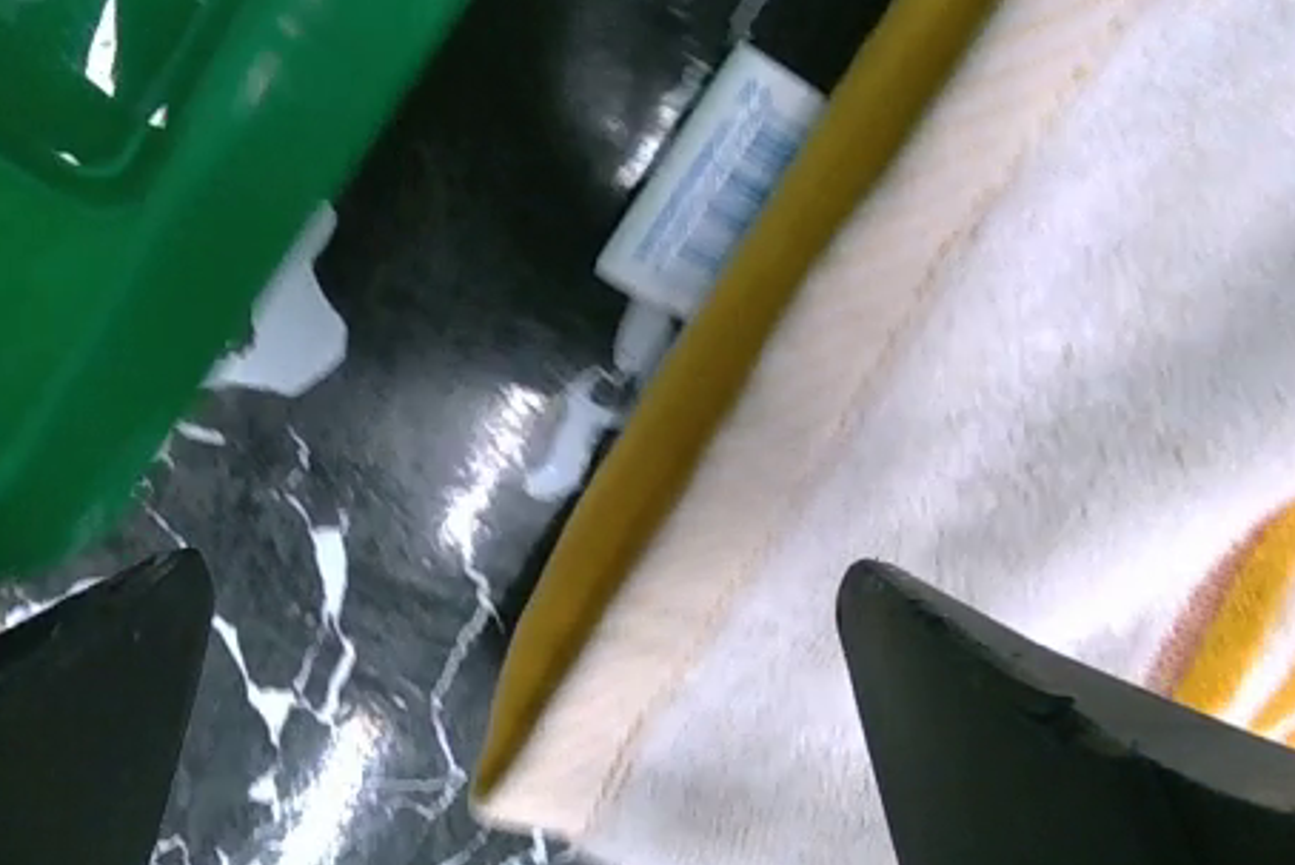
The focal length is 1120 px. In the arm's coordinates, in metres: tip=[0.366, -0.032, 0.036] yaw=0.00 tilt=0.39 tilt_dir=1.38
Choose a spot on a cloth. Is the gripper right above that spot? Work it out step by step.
Cloth: at (1011, 409)
Where the gripper would land: (512, 494)
Gap right in the image: about 0.068 m
Gap up in the image: about 0.021 m
Image right, in the arm's axes = (cos(yaw), sin(yaw)) = (cos(0.00), sin(0.00)) = (1.000, 0.000)
Image up, in the arm's axes = (-sin(yaw), cos(yaw)) = (0.000, 1.000)
Move = gap right * image right + gap up * image up = 0.068 * (1.000, 0.000) + 0.021 * (0.000, 1.000) = (0.068, 0.021) m
Goal = tip + move = (0.366, -0.032) + (0.068, 0.021) = (0.434, -0.011) m
Length of the move = sqrt(0.068^2 + 0.021^2) = 0.071 m
Lined up (within 0.02 m)? 0.071 >= 0.02, so no
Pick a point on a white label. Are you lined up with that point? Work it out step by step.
White label: at (757, 109)
Where the gripper would land: (512, 494)
Gap right in the image: about 0.032 m
Gap up in the image: about 0.059 m
Image right, in the arm's axes = (cos(yaw), sin(yaw)) = (cos(0.00), sin(0.00)) = (1.000, 0.000)
Image up, in the arm's axes = (-sin(yaw), cos(yaw)) = (0.000, 1.000)
Move = gap right * image right + gap up * image up = 0.032 * (1.000, 0.000) + 0.059 * (0.000, 1.000) = (0.032, 0.059) m
Goal = tip + move = (0.366, -0.032) + (0.032, 0.059) = (0.398, 0.027) m
Length of the move = sqrt(0.032^2 + 0.059^2) = 0.067 m
Lined up (within 0.02 m)? 0.067 >= 0.02, so no
